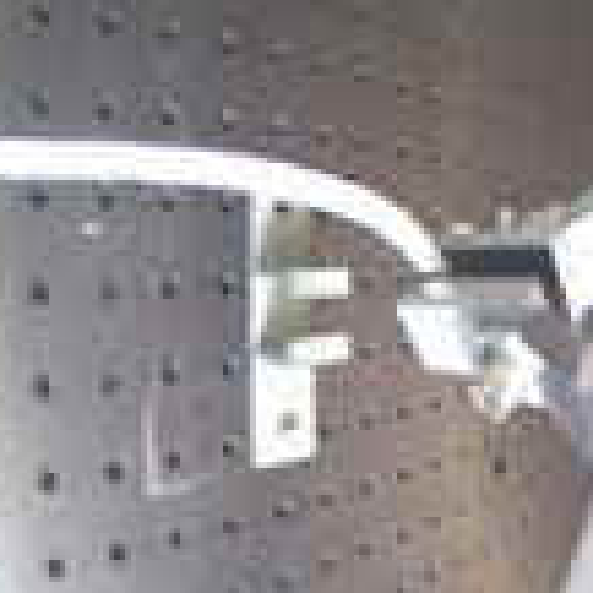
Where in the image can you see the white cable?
(296, 176)

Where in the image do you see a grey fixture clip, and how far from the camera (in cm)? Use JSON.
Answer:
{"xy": [285, 340], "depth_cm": 21.4}

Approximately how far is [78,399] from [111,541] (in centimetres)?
4.1

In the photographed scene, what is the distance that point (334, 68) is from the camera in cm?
25.5

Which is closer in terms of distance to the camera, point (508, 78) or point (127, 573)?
point (127, 573)

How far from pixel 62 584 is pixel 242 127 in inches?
5.82

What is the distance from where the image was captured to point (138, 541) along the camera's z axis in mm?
204

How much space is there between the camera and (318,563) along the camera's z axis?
25.3cm

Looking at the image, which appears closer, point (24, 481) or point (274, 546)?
point (24, 481)

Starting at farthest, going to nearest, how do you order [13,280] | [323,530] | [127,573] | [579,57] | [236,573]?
[579,57]
[323,530]
[236,573]
[127,573]
[13,280]

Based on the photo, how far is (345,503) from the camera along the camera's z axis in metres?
0.262

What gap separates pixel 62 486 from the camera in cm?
18.8

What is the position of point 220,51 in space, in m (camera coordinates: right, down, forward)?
(-0.030, -0.073, 0.222)

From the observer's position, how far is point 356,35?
0.861ft

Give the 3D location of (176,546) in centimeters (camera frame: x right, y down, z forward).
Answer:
(-4.7, 7.3, 21.5)

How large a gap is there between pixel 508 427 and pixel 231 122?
0.728ft

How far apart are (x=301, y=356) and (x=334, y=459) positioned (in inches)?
2.45

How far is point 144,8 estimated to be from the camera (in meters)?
0.203

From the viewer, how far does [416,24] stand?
0.941ft
